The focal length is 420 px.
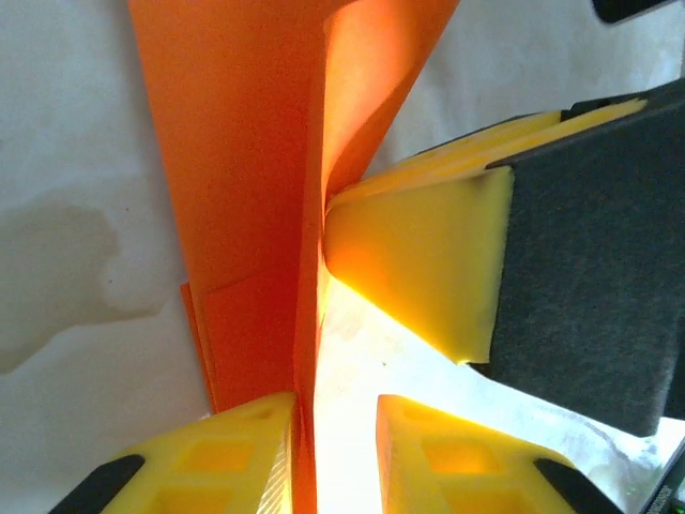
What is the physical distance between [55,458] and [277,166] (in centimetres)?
7.6

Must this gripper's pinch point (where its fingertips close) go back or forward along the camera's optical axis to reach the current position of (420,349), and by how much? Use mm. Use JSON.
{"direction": "forward", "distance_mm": 49}

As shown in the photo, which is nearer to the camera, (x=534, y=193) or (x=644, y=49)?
(x=534, y=193)

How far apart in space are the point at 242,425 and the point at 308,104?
73 millimetres

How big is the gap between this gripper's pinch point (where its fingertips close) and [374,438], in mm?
48

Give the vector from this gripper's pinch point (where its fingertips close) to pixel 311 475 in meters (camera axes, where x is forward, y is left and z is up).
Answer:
(0.003, 0.006, -0.015)

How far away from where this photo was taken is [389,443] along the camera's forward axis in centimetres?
7.5

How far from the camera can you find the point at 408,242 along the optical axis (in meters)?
0.073

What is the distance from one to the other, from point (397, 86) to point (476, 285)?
6.6 cm

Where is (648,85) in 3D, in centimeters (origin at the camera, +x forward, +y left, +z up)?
(23.7, -17.8, 10.0)

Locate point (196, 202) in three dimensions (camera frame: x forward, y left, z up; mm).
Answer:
(91, 30, 12)

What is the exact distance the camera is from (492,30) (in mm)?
147

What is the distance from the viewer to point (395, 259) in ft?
0.250

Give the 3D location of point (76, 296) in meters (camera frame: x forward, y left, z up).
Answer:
(0.080, 0.050, -0.007)

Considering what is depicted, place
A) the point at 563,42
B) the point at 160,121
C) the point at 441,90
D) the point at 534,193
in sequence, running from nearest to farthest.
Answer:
1. the point at 534,193
2. the point at 160,121
3. the point at 441,90
4. the point at 563,42

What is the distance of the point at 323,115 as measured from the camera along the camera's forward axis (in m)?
0.094

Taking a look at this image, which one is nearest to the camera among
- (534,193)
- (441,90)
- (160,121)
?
(534,193)

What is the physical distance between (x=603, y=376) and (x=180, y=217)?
85mm

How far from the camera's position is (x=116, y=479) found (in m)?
0.058

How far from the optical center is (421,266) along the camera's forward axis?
0.238 ft

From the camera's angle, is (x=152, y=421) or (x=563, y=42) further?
(x=563, y=42)

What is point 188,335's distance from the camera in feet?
0.309

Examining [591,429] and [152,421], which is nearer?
[152,421]

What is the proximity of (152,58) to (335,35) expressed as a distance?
0.039m

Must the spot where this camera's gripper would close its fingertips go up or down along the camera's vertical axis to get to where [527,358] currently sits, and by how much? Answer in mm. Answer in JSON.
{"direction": "up", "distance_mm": 18}

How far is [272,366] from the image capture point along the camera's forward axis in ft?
0.348

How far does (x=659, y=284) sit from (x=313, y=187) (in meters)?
0.066
